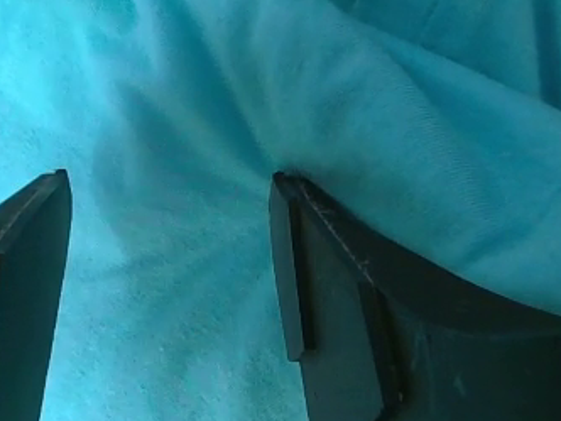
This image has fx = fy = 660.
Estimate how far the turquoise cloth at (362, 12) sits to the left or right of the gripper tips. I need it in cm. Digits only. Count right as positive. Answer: +3.8
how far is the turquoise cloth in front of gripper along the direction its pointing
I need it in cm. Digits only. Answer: 1.9
